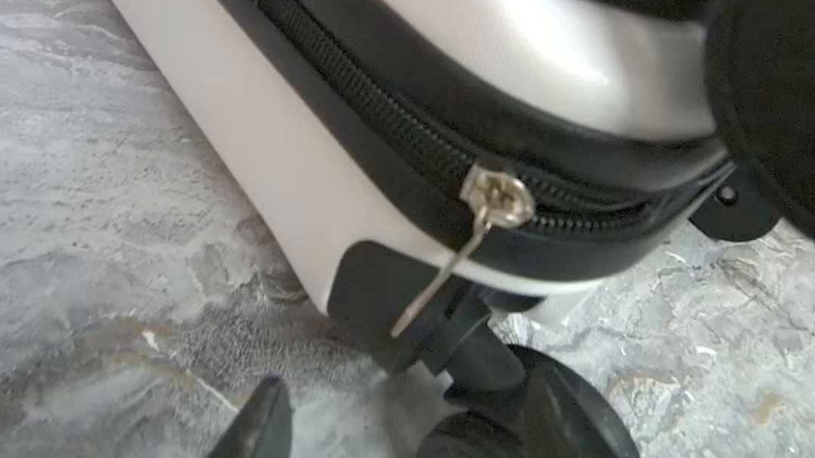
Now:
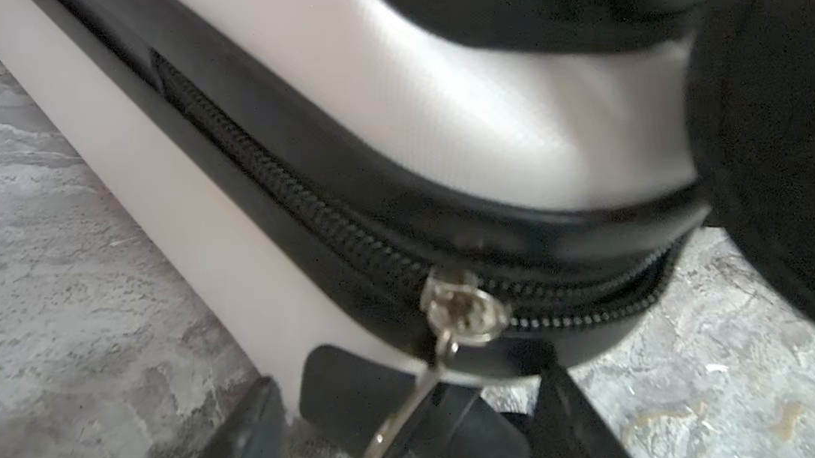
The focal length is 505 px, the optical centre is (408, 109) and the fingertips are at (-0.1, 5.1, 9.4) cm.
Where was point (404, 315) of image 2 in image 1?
[443, 205]
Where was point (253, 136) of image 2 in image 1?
[336, 39]
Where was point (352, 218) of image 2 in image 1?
[413, 113]
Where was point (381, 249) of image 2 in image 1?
[435, 141]
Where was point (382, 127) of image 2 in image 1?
[456, 27]
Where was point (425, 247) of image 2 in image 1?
[472, 144]
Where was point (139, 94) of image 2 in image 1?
[233, 3]
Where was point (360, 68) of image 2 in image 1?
out of view
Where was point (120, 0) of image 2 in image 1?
out of view
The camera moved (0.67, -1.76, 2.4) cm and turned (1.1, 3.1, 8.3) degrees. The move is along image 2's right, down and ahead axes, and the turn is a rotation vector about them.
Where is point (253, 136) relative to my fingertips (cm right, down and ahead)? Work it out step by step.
Same point in image 1: (336, 39)
Lens distortion: small, but non-square pixels can throw off triangulation
Depth by eye: about 9.9 cm
Right of the camera = (x - centre x) * depth / focal length = (253 - 408) * 9.9 / 505 = -3.0 cm
Down from the camera = (y - centre y) * depth / focal length = (136 - 109) * 9.9 / 505 = 0.5 cm
Offset = (right, down, depth) - fingertips = (-3.0, 0.5, 9.9) - (-0.1, 5.1, 9.4) = (-2.9, -4.6, 0.5) cm
Between the fingers? no
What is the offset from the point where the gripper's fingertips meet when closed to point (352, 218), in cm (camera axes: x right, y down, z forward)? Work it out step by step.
Same point in image 1: (413, 113)
Lens distortion: small
Corrected for the turn = (413, 113) rotated by (-1.1, -3.1, -8.3) degrees = (387, 124)
Disparity in y = 124 - 218 = -94 px
Pixels from centre = 124 - 109 = 15 px
Depth = (focal length * move down - pixels from centre * move ahead) / disparity = (505 * (-1.76) - 15 * 2.4) / (-94) = (-888.8 - 36) / (-94) = -924.8 / (-94) = 9.8 cm
Right of the camera = (x - centre x) * depth / focal length = (352 - 408) * 9.8 / 505 = -1.1 cm
Down from the camera = (y - centre y) * depth / focal length = (218 - 109) * 9.8 / 505 = 2.1 cm
Offset = (right, down, depth) - fingertips = (-1.1, 2.1, 9.8) - (-0.1, 5.1, 9.4) = (-1.0, -3.0, 0.4) cm
Between the fingers? no
